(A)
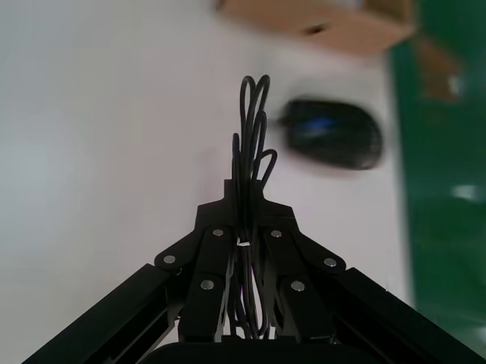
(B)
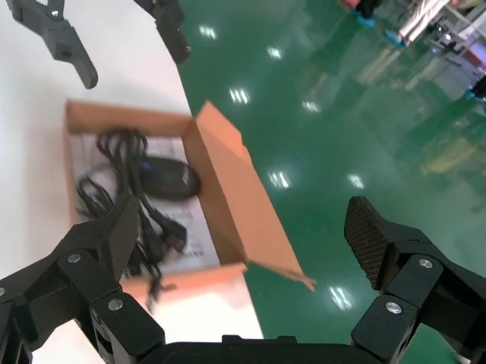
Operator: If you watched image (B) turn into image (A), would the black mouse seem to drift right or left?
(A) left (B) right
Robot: B
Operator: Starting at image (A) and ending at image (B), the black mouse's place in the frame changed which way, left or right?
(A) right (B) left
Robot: B
